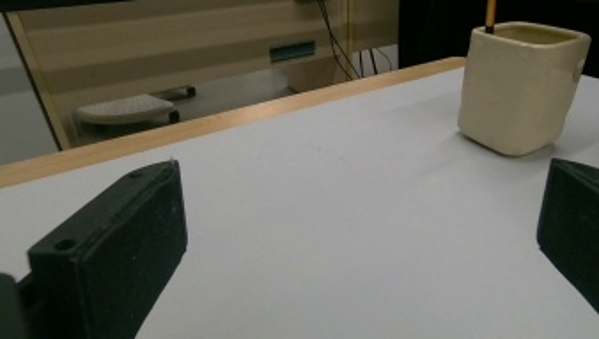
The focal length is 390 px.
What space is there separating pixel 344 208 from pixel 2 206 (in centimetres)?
27.8

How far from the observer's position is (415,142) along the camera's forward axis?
0.387 meters

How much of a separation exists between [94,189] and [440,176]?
30.2 centimetres

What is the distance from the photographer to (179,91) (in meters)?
2.142

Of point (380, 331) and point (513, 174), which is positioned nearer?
point (380, 331)

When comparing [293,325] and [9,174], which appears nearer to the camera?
[293,325]

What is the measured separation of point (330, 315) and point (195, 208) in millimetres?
145

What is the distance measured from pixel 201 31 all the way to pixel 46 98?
523mm

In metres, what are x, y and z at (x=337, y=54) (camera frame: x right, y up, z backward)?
(0.165, 0.495, -1.625)

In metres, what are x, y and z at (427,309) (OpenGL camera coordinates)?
(0.074, -0.080, -0.219)

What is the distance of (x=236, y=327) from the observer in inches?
8.59

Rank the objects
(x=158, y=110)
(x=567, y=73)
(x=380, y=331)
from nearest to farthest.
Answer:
(x=380, y=331), (x=567, y=73), (x=158, y=110)

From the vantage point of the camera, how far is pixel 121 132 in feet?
5.813

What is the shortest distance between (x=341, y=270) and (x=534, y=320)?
0.367 ft

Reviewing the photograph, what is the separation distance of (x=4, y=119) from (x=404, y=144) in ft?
4.126

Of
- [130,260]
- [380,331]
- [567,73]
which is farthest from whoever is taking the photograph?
[567,73]

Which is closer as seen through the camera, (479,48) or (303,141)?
(479,48)

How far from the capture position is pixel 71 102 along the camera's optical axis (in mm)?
1259

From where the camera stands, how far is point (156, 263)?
0.282ft

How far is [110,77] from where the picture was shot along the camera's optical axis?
1.275m

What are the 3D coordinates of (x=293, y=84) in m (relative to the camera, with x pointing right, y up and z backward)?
(-0.032, 0.470, -2.108)

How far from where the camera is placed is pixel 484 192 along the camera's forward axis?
310 mm

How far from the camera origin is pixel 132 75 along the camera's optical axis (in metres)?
1.304
